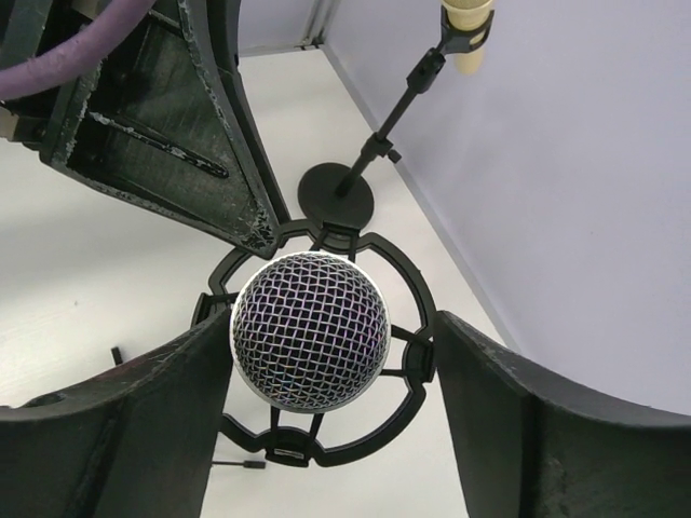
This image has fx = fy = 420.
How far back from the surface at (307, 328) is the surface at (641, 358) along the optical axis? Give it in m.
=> 0.387 m.
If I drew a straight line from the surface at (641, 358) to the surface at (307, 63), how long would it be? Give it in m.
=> 0.653 m.
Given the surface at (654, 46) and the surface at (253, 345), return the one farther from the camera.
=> The surface at (654, 46).
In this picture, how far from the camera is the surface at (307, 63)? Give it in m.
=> 0.708 m.
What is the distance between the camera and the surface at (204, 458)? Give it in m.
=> 0.115 m.
